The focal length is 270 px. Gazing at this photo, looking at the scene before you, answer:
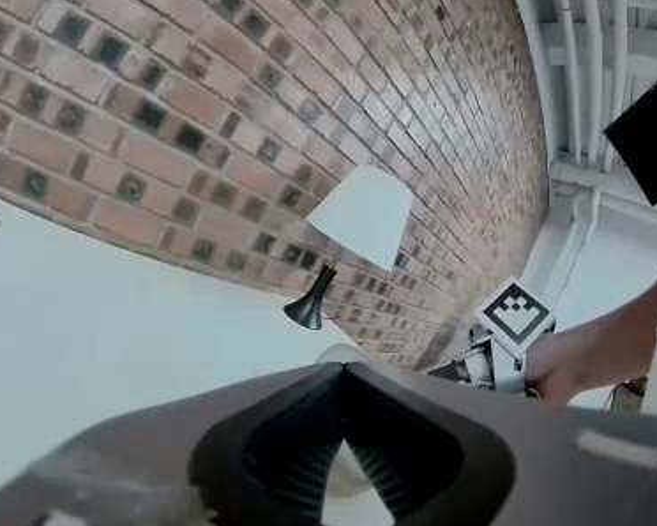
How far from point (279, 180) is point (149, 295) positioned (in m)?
0.330

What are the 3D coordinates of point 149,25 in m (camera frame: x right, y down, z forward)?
(-0.286, -0.360, 0.272)

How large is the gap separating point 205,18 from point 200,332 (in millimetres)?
504

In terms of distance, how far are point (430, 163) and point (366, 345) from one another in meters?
0.703

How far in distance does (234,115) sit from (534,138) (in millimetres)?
1820

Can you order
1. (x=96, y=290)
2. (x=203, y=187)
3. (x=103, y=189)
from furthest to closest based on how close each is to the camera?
(x=203, y=187) > (x=103, y=189) > (x=96, y=290)

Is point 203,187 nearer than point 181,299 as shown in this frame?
No

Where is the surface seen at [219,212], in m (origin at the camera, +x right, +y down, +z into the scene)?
(-0.212, -0.095, 0.492)

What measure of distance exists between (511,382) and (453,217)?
93.2 centimetres

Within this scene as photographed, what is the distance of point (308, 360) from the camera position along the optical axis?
44.6 centimetres

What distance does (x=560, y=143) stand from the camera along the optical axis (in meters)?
1.760

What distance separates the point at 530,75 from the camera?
40.50 inches

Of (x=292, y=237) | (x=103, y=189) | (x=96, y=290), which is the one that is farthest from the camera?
(x=292, y=237)

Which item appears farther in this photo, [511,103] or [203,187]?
[511,103]

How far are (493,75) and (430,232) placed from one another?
0.723m

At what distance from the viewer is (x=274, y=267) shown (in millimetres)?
623

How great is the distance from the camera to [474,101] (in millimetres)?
812

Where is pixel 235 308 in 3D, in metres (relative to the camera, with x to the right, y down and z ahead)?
(-0.170, 0.085, 0.480)

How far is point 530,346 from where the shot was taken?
0.220 meters

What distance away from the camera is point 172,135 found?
37.9 cm

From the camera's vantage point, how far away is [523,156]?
4.273 ft

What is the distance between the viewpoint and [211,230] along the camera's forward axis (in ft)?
1.630

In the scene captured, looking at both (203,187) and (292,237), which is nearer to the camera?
(203,187)
